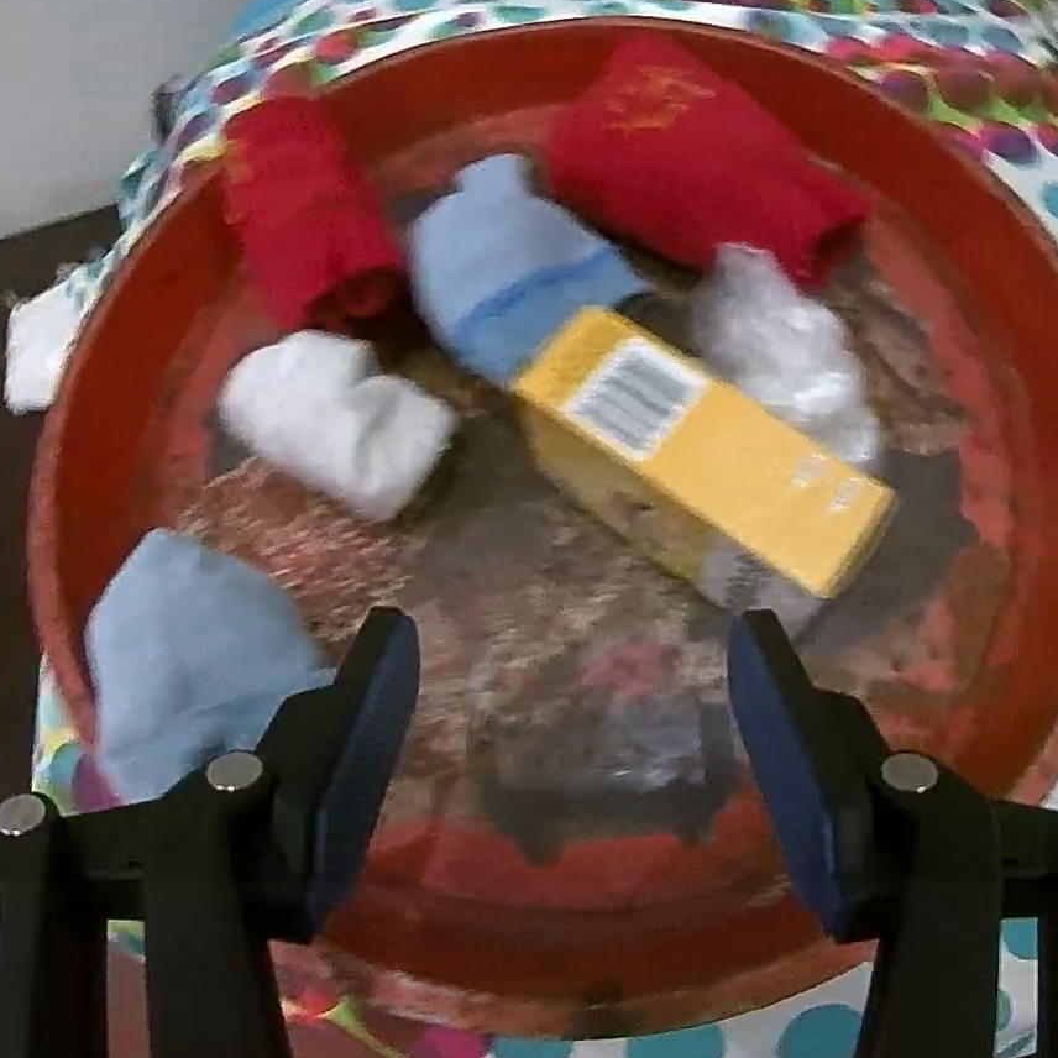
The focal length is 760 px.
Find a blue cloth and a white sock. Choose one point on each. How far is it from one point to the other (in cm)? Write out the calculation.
Blue cloth: pixel (504, 267), depth ≈ 21.2 cm
White sock: pixel (305, 401), depth ≈ 19.1 cm
Gap across the image ≈ 6.4 cm
Depth gap = 21.2 - 19.1 = 2.1 cm
Straight-line distance = sqrt(gap across the image^2 + depth gap^2) = sqrt(6.4^2 + 2.1^2) = 6.7 cm
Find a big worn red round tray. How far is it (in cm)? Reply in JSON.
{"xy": [572, 864], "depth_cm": 16.7}
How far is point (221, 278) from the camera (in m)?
0.270
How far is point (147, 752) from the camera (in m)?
0.134
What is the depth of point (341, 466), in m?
0.189
